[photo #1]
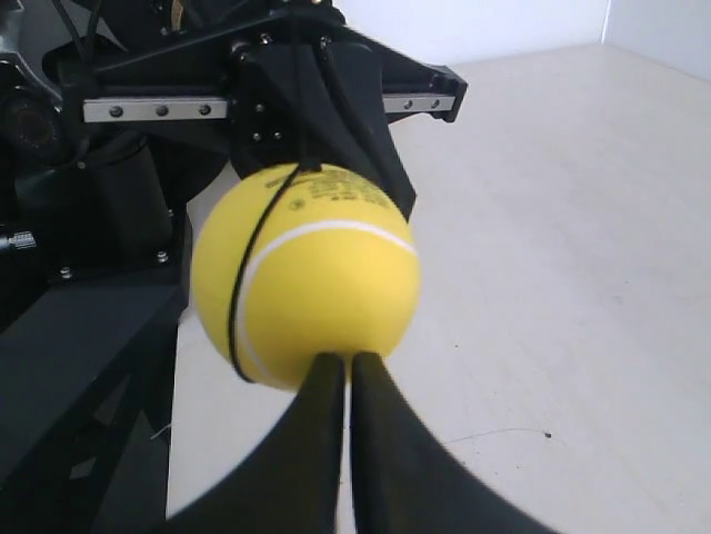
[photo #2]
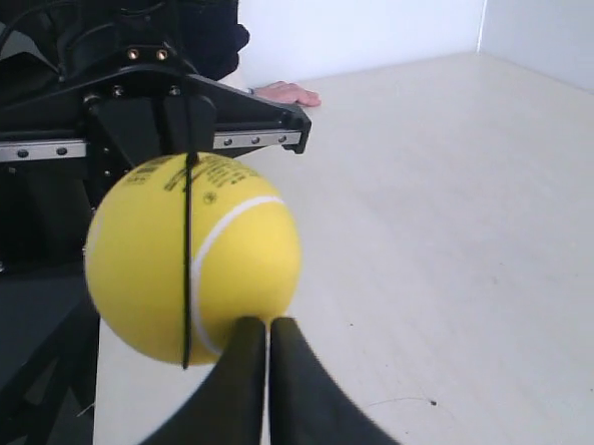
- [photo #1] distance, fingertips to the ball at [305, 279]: 1.0 inches.
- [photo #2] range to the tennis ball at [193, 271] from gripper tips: 1.1 inches.
